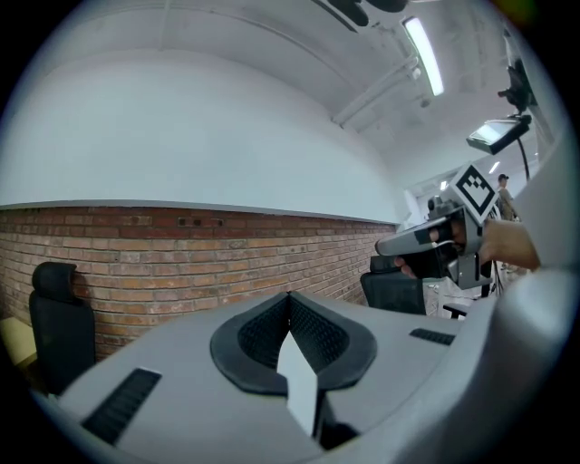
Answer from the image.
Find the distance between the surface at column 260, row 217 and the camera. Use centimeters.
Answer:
Roughly 83.2 cm from the viewpoint.
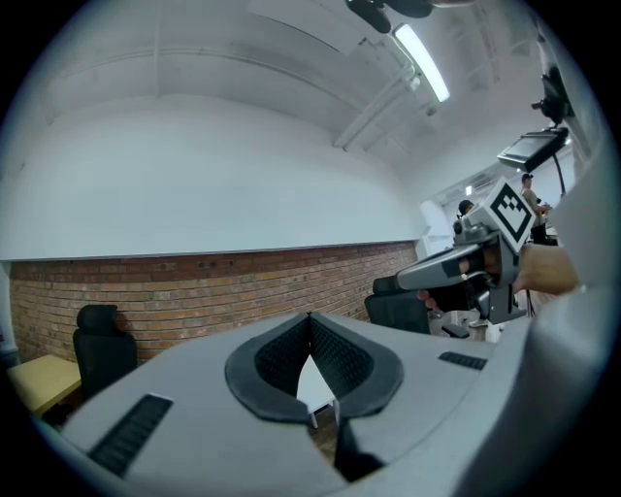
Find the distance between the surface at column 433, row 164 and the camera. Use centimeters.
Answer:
Roughly 223.8 cm from the viewpoint.
